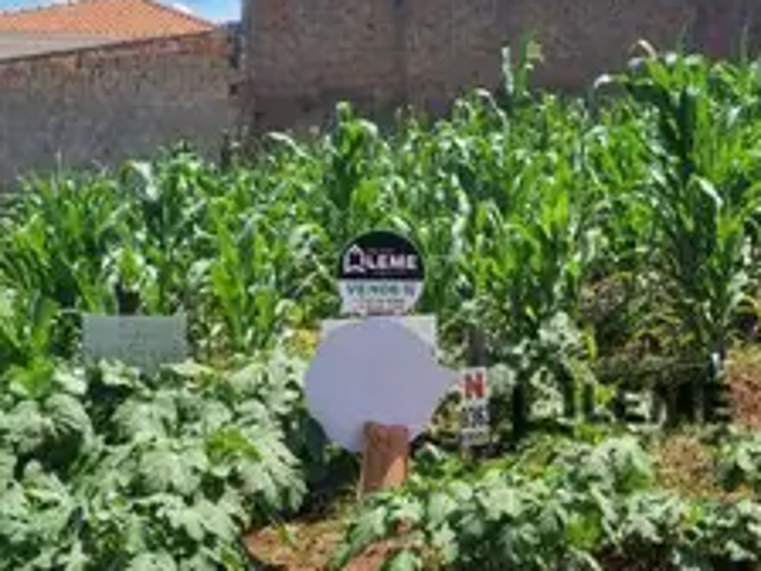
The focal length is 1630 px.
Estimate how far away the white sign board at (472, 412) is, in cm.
703.9
